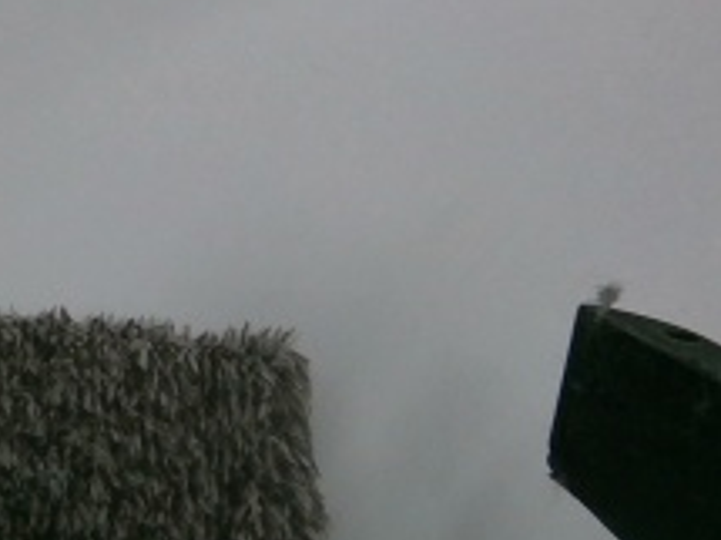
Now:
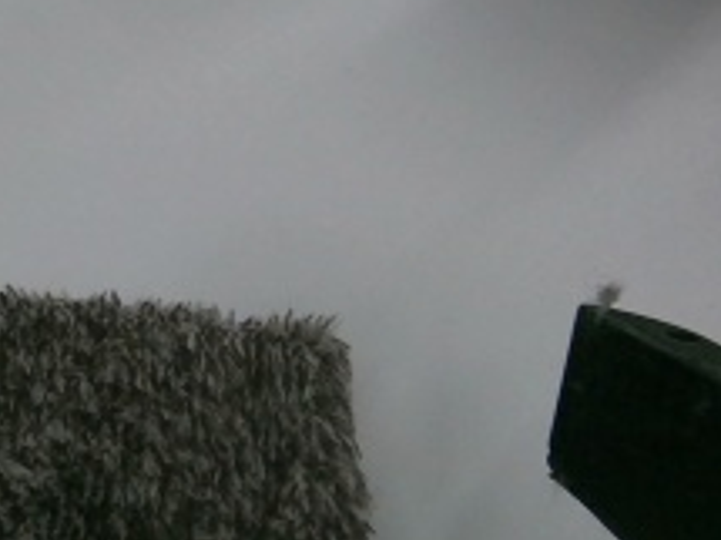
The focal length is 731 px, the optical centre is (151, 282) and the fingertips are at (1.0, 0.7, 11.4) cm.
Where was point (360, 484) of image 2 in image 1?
[317, 506]
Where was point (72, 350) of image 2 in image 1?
[18, 370]
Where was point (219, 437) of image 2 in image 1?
[172, 459]
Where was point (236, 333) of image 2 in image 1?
[190, 349]
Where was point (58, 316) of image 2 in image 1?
[5, 335]
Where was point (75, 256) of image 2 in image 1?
[30, 269]
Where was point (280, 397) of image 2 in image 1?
[234, 416]
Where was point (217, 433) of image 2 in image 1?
[170, 455]
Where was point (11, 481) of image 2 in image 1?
out of view
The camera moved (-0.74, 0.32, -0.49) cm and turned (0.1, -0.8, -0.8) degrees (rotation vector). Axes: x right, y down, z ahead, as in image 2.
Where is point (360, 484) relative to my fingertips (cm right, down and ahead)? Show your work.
Same point in image 1: (317, 506)
Lens distortion: small
With the camera's turn undone = (317, 506) rotated by (-0.1, 0.8, 0.8) degrees = (325, 511)
Shift in x = 325 − 360 = -35 px
Pixels from centre = 325 − 151 = 174 px
Depth = (focal length × move right − pixels from centre × move ahead) / shift = (731 × (-0.74) − 174 × (-0.49)) / (-35) = (-540.94 − (-85.26)) / (-35) = -455.68 / (-35) = 13.0 cm
Right of the camera = (x − centre x) × depth / focal length = (360 − 151) × 13.0 / 731 = 3.7 cm
Down from the camera = (y − centre y) × depth / focal length = (484 − 282) × 13.0 / 731 = 3.6 cm
From the fingertips = (right, down, depth) − fingertips = (3.7, 3.6, 13.0) − (1.0, 0.7, 11.4) = (2.7, 2.9, 1.6) cm
Would the fingertips close on that exact spot? no
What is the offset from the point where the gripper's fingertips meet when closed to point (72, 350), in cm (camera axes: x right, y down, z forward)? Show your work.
Same point in image 1: (18, 370)
Lens distortion: small
With the camera's turn undone = (18, 370) rotated by (-0.1, 0.8, 0.8) degrees = (27, 369)
Shift in x = 27 − 72 = -45 px
Pixels from centre = 27 − 151 = -124 px
Depth = (focal length × move right − pixels from centre × move ahead) / shift = (731 × (-0.74) − (-124) × (-0.49)) / (-45) = (-540.94 − 60.76) / (-45) = -601.7 / (-45) = 13.4 cm
Right of the camera = (x − centre x) × depth / focal length = (72 − 151) × 13.4 / 731 = -1.4 cm
Down from the camera = (y − centre y) × depth / focal length = (350 − 282) × 13.4 / 731 = 1.2 cm
From the fingertips = (right, down, depth) − fingertips = (-1.4, 1.2, 13.4) − (1.0, 0.7, 11.4) = (-2.4, 0.5, 2.0) cm
Would the fingertips close on that exact spot? no
